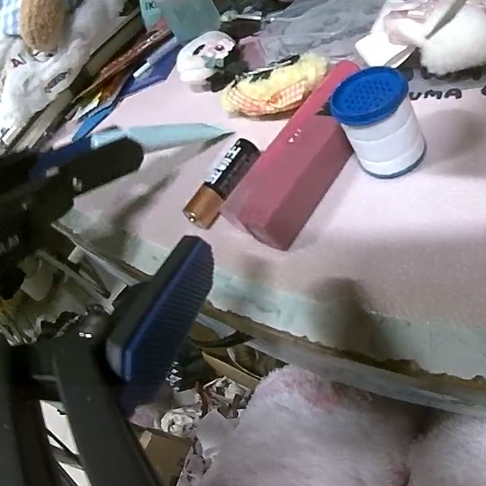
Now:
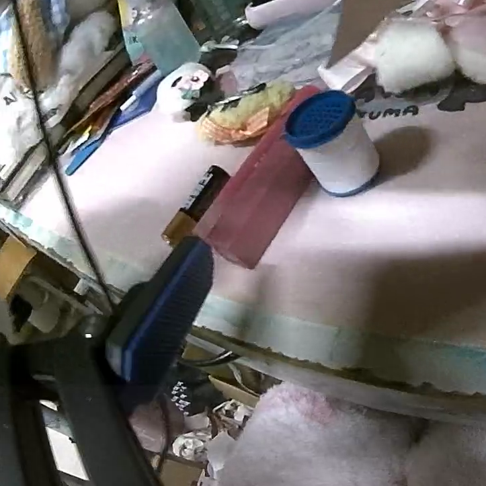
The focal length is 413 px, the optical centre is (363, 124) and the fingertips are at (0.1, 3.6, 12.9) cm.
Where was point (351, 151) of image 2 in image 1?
[397, 132]
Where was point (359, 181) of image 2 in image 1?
[403, 163]
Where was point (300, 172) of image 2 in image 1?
[340, 150]
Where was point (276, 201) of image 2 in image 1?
[314, 180]
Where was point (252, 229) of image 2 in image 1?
[288, 207]
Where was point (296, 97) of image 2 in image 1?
[333, 72]
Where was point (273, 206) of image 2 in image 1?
[310, 184]
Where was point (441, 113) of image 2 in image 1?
[485, 98]
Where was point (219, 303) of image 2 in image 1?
[246, 285]
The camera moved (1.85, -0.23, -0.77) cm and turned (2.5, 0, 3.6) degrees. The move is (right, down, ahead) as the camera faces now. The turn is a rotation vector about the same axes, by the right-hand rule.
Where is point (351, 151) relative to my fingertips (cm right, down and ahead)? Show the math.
Same point in image 1: (397, 132)
Lens distortion: small
With the camera's turn undone = (397, 132) rotated by (-2.5, 0, -3.6) degrees = (398, 148)
Disparity in x = 398 − 351 = 47 px
Pixels from centre = 398 − 363 = 35 px
Depth = (focal length × move right − pixels from centre × move ahead) / disparity = (413 × 1.85 − 35 × (-0.77)) / 47 = (764.05 − (-26.95)) / 47 = 791 / 47 = 16.8 cm
Right of the camera = (x − centre x) × depth / focal length = (351 − 363) × 16.8 / 413 = -0.5 cm
Down from the camera = (y − centre y) × depth / focal length = (151 − 124) × 16.8 / 413 = 1.1 cm
Offset = (right, down, depth) − fingertips = (-0.5, 1.1, 16.8) − (0.1, 3.6, 12.9) = (-0.6, -2.5, 3.9) cm
If I closed now, would that point be between the fingertips? no
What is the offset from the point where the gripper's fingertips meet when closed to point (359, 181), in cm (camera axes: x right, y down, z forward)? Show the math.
Same point in image 1: (403, 163)
Lens distortion: small
With the camera's turn undone = (403, 163) rotated by (-2.5, 0, -3.6) degrees = (406, 179)
Disparity in x = 406 − 359 = 47 px
Pixels from centre = 406 − 363 = 43 px
Depth = (focal length × move right − pixels from centre × move ahead) / disparity = (413 × 1.85 − 43 × (-0.77)) / 47 = (764.05 − (-33.11)) / 47 = 797.16 / 47 = 17.0 cm
Right of the camera = (x − centre x) × depth / focal length = (359 − 363) × 17.0 / 413 = -0.2 cm
Down from the camera = (y − centre y) × depth / focal length = (181 − 124) × 17.0 / 413 = 2.3 cm
Offset = (right, down, depth) − fingertips = (-0.2, 2.3, 17.0) − (0.1, 3.6, 12.9) = (-0.3, -1.3, 4.1) cm
If I closed now, would that point be between the fingertips? no
